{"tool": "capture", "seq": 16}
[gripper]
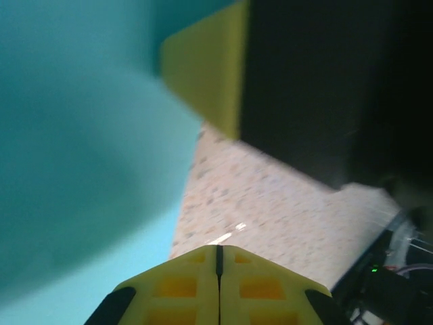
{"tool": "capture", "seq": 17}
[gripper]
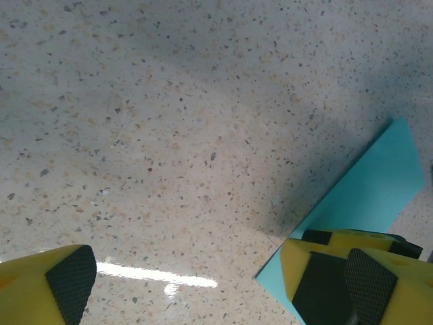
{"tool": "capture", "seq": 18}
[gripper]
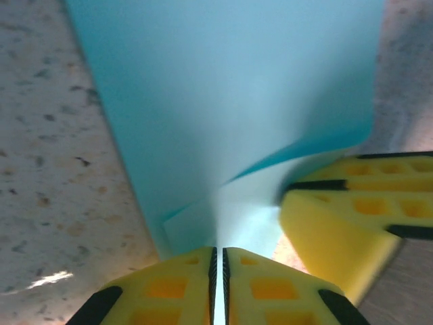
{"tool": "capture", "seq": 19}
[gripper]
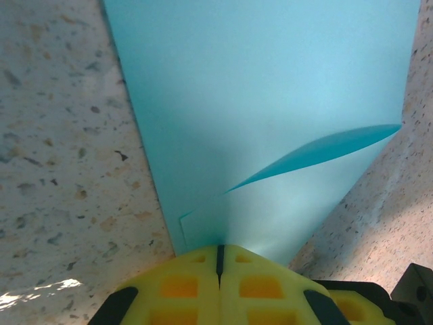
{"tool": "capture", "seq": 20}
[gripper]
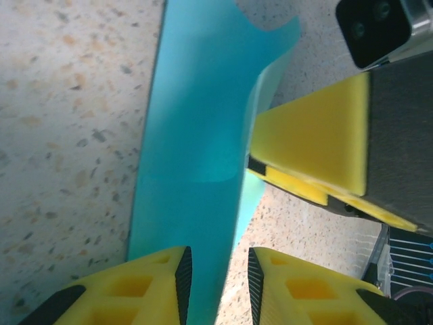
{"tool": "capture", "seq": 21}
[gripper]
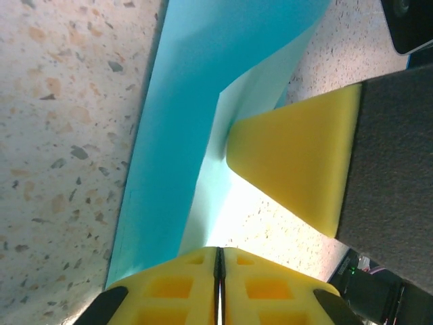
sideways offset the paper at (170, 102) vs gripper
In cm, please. left: 1.8 centimetres
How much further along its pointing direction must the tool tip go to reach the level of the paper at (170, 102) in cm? 2.3 centimetres
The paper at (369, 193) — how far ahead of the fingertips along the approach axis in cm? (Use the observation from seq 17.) 14.1 centimetres
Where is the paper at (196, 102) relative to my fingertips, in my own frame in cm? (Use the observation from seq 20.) left: 1.1 centimetres, up: 4.2 centimetres, forward: 5.2 centimetres
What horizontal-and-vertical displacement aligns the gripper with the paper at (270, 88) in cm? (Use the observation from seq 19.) right: 1.4 centimetres, up: 5.8 centimetres
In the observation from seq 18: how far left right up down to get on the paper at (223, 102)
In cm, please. right: 0.1 centimetres, up: 5.4 centimetres
